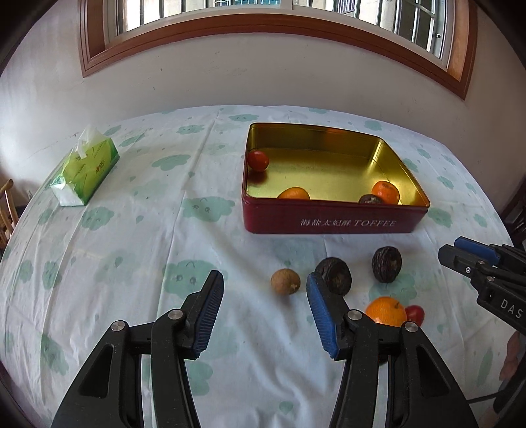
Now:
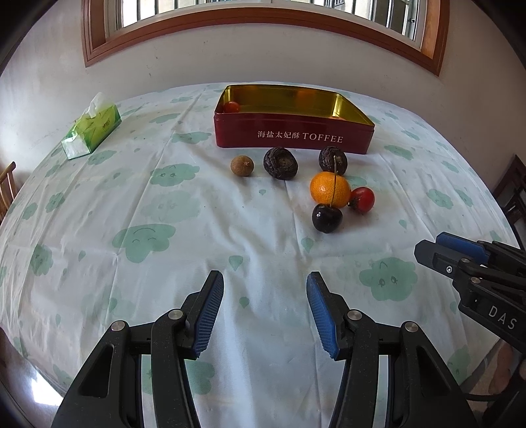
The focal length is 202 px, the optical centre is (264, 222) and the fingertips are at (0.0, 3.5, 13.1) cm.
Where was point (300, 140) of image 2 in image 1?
[350, 227]
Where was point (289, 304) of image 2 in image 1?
out of view
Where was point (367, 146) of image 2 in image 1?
[416, 224]
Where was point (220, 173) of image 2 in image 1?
[255, 284]
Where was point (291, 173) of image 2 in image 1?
[345, 293]
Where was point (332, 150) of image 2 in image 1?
[389, 254]
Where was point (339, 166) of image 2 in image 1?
[394, 272]
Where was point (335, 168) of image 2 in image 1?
[390, 277]
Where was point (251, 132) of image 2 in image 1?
[292, 220]
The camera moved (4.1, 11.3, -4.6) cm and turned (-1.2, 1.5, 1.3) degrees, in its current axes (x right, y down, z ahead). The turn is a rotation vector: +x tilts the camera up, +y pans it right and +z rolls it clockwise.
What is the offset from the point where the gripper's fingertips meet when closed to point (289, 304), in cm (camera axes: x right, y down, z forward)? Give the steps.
Same point in image 1: out of view, so can't triangulate
Depth: about 14.0 cm
Right of the camera: about 1.8 cm
Down from the camera: about 6.0 cm
From the fingertips = (right, down, depth) - fingertips = (1.8, 6.0, 14.0) - (0.0, 3.5, 13.1) = (1.8, 2.5, 0.9) cm
Between the fingers? no
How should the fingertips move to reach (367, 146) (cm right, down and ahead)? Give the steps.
Same point in image 1: (416, 224)
Lens distortion: too large to triangulate
Depth: about 26.9 cm
Right of the camera: about 15.8 cm
Down from the camera: about -11.8 cm
From the fingertips = (right, down, depth) - fingertips = (15.8, -11.8, 26.9) - (0.0, 3.5, 13.1) = (15.8, -15.3, 13.8) cm
Between the fingers? no
